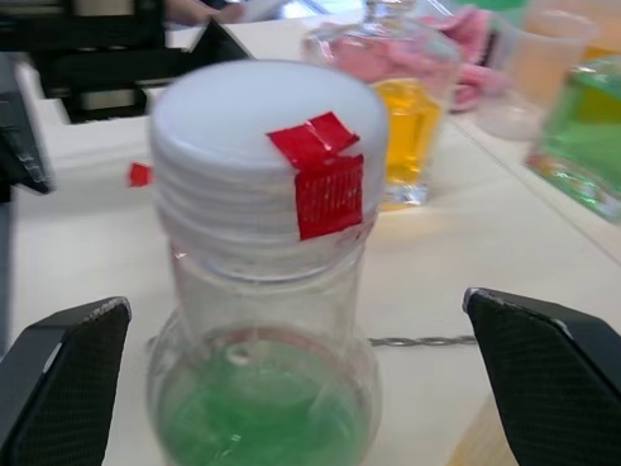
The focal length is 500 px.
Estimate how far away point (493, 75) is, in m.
0.425
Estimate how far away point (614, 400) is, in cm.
6.2
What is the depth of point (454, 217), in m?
0.365
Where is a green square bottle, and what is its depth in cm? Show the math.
Location: (596, 150)
Edge pixels: (591, 62), (591, 208)
Apparent span = 208 - 62 = 146 px
True span: about 10.5 cm
Distance = focal length * true span / apparent span = 500 * 10.5 / 146 = 36.0 cm
